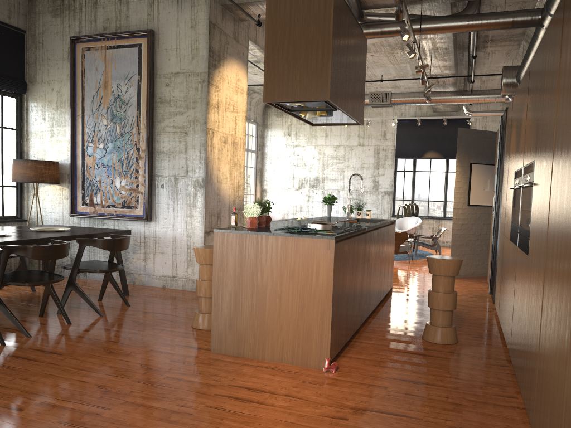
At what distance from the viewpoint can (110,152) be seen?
27.6ft

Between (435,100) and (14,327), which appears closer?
(14,327)

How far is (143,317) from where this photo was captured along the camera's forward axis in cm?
629

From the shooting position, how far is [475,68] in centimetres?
1356

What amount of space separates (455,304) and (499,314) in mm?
1249

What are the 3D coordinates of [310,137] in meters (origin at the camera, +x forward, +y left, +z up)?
(18.82, -0.97, 3.51)

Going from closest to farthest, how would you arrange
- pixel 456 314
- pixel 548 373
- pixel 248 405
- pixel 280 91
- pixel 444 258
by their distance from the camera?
pixel 548 373 < pixel 248 405 < pixel 280 91 < pixel 444 258 < pixel 456 314

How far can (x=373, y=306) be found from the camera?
6877 millimetres

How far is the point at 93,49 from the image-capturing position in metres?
8.42

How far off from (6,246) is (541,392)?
513 centimetres

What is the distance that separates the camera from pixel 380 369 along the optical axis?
15.4ft

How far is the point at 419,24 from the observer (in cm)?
775

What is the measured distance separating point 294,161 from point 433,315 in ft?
45.8

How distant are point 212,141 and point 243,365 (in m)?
4.40

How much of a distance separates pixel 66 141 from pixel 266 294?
590cm

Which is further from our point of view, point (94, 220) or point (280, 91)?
point (94, 220)

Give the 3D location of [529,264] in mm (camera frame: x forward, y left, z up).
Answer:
(4020, -1984, -281)

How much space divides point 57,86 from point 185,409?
7.24 meters

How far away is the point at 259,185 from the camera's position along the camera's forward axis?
19.4m

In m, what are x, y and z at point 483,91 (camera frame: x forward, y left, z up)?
(12.79, -5.13, 3.58)

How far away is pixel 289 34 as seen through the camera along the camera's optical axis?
4.63 metres

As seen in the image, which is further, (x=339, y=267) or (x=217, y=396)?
(x=339, y=267)

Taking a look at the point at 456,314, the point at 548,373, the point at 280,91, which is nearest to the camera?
the point at 548,373
